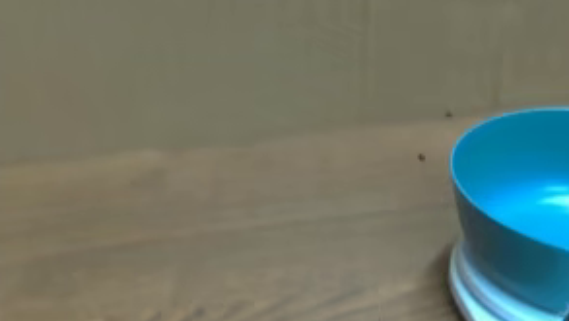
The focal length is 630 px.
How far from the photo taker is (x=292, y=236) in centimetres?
52.2

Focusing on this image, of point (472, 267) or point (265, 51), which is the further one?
point (265, 51)

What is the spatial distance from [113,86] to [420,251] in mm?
341

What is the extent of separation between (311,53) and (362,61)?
54 millimetres

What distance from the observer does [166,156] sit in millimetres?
649

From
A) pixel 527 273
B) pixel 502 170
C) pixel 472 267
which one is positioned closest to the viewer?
pixel 527 273

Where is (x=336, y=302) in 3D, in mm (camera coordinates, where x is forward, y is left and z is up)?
(452, -36, -99)

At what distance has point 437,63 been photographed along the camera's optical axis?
66.3cm

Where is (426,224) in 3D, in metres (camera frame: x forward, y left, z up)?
(0.525, -0.115, -0.052)

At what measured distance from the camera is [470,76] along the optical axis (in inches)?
26.60

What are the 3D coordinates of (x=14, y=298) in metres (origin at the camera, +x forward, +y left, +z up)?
(0.474, 0.205, -0.104)

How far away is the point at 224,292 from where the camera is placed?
0.47 meters

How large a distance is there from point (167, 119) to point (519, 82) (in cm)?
37.8

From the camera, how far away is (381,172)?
1.963ft

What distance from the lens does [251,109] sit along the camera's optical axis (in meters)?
0.66

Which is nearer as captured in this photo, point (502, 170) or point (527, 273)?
point (527, 273)

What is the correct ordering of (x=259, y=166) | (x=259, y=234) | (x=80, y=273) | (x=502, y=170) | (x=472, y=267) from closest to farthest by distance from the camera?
(x=472, y=267) < (x=502, y=170) < (x=80, y=273) < (x=259, y=234) < (x=259, y=166)

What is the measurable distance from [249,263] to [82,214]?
173 millimetres

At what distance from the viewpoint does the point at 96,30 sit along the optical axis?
0.60m

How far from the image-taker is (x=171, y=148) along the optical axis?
0.67 m

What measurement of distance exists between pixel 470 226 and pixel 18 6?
0.45m

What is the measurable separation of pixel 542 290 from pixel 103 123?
0.45m

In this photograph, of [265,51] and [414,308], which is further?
[265,51]
